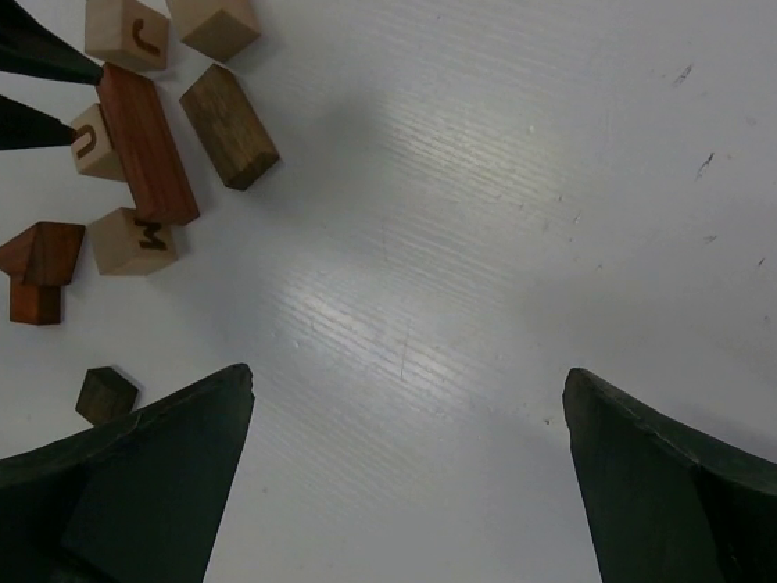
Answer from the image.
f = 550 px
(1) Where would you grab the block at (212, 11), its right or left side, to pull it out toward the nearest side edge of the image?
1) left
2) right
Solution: 1
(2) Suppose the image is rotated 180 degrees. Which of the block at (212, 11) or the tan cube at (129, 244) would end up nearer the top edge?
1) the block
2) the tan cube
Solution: 2
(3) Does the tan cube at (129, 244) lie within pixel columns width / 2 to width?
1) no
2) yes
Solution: 1
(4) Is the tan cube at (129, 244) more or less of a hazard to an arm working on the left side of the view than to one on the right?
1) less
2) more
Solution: 2
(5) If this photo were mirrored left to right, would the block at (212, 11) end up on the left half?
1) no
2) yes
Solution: 1
